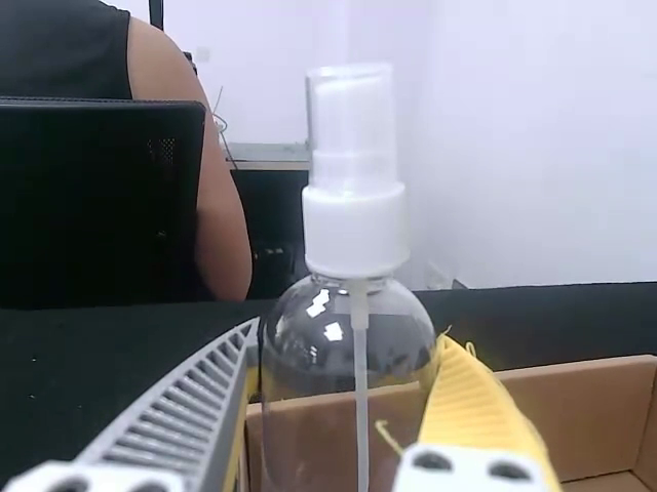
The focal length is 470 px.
1. What is the direct line distance between the spot at <147, 313> and the spot at <389, 477> (centimeters)? Round it. Return JSON.
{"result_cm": 27}
2. Between the spot at <374, 112> and the spot at <544, 196>, which is further from where the shot was taken? Return JSON.
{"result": "spot at <544, 196>"}
3. the depth at the spot at <373, 297> (centimeters)? Round it. Return JSON.
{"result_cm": 10}
4. Work out how far the spot at <640, 66> is from the camera's viewpoint. I need it in centimeters. Round it. Return JSON.
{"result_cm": 88}
5. Checking: how far is the spot at <389, 477> from my camera right now (centimeters)? Round it. Return JSON.
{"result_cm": 11}
6. Estimate how far from the lens the spot at <71, 324> is. I need it in centimeters. Round it. Return JSON.
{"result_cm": 32}
